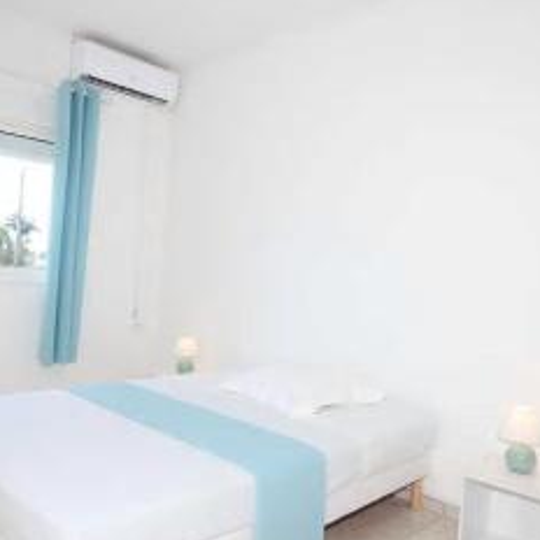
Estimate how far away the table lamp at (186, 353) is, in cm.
398.8
